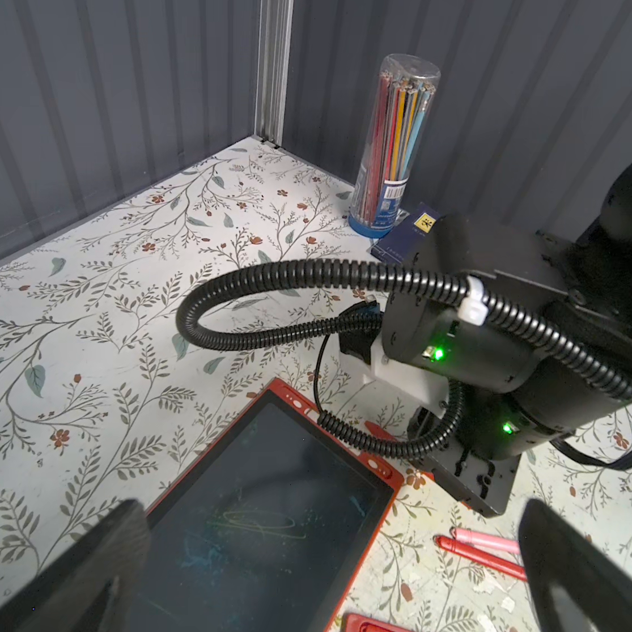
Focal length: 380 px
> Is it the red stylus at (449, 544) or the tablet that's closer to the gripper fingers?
The tablet.
